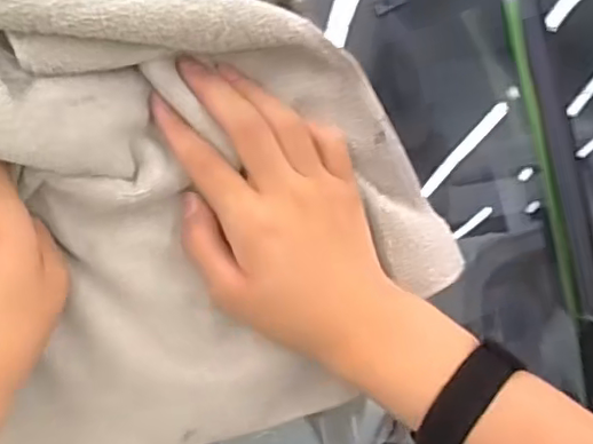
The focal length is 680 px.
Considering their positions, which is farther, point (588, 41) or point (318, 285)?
point (588, 41)

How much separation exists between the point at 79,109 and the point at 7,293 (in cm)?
9.7

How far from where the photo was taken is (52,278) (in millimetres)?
350

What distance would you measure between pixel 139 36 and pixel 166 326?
162 mm

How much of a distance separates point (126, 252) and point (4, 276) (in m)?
0.072

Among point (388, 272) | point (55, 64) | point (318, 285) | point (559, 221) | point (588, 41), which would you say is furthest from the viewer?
point (588, 41)

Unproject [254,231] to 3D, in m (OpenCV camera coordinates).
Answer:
(-0.022, 0.005, 0.348)

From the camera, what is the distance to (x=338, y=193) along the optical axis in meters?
0.374

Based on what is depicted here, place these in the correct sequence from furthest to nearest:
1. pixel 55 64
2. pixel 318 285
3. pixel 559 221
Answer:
pixel 559 221
pixel 318 285
pixel 55 64

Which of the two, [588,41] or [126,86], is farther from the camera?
[588,41]

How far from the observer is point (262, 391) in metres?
0.400

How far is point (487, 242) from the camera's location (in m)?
0.846

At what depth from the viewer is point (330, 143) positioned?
1.237 ft

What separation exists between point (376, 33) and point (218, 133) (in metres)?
1.529

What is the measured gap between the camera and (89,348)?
383 mm

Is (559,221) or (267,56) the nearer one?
(267,56)

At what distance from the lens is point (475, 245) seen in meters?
0.863

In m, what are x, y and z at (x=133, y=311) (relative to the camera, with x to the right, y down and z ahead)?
(-0.092, 0.051, 0.381)

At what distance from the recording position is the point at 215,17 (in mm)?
331

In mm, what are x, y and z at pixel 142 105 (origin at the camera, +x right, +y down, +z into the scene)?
(-83, -63, 360)

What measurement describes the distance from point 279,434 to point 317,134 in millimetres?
479

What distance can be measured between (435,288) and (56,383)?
0.738 ft

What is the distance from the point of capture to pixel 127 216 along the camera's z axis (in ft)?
1.226
